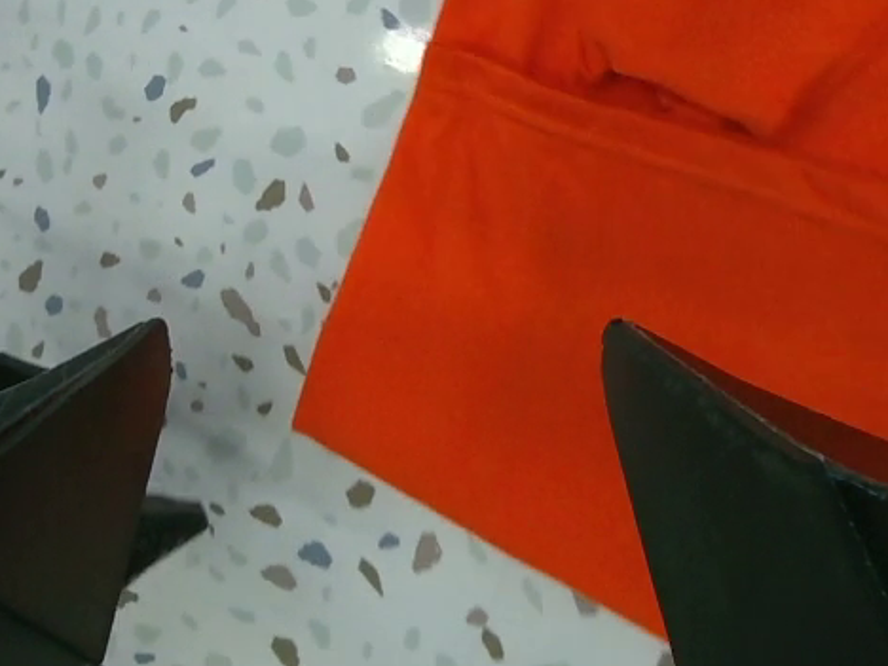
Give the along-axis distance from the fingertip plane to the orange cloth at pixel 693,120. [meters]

0.122 m or so.

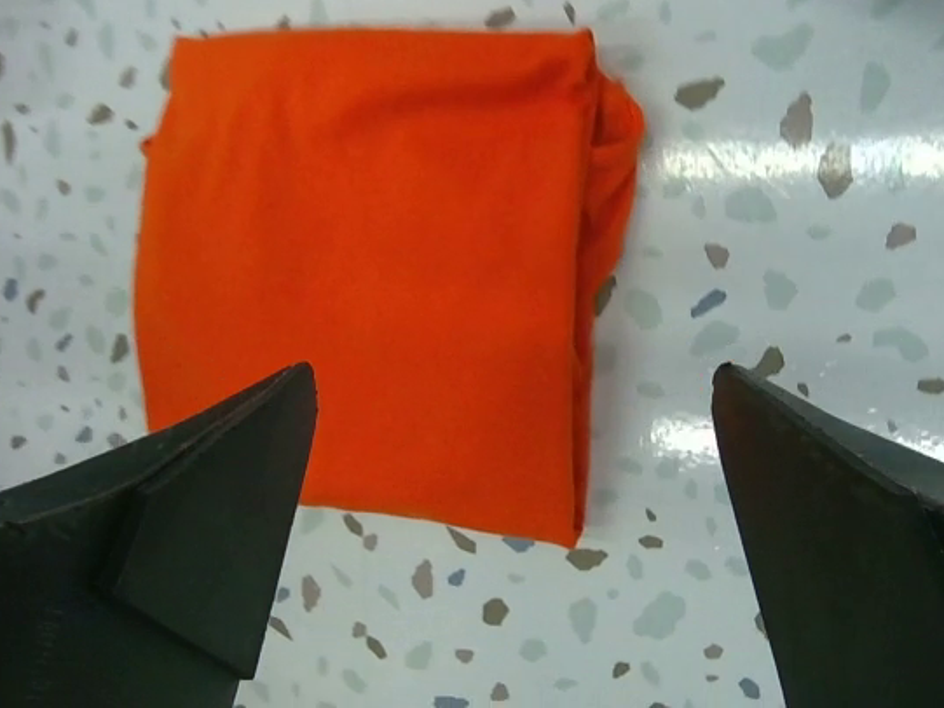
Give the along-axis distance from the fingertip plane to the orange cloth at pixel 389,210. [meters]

0.143 m or so.

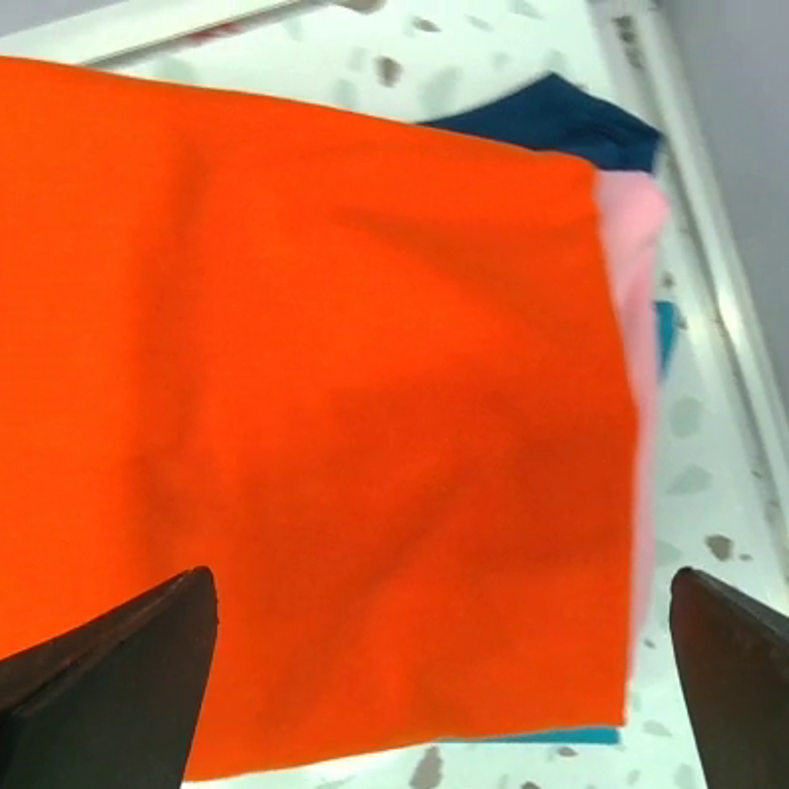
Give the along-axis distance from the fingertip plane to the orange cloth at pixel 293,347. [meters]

0.107 m or so.

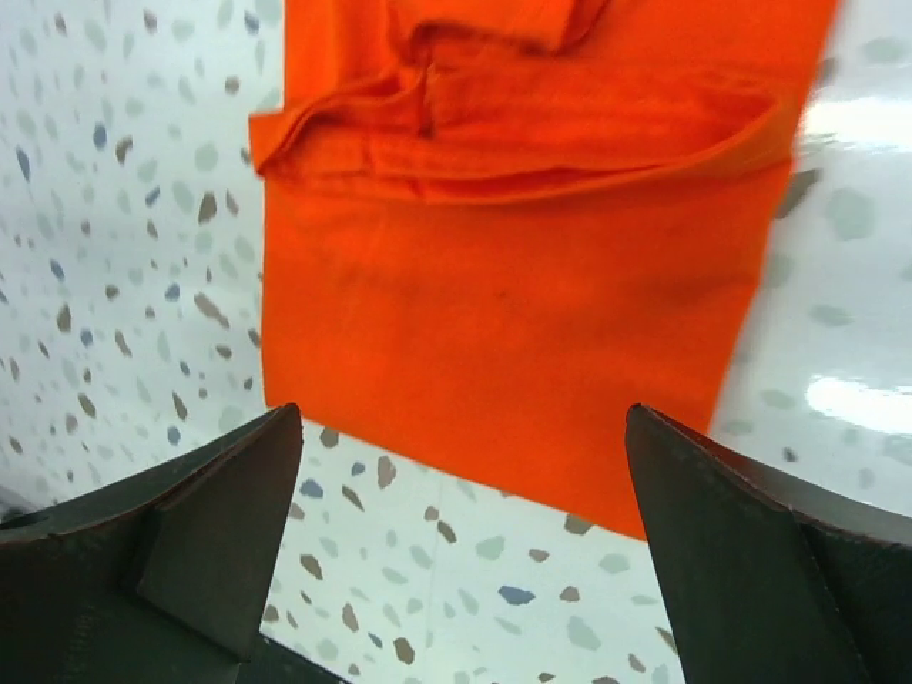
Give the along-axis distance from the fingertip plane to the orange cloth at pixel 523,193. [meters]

0.092 m or so.

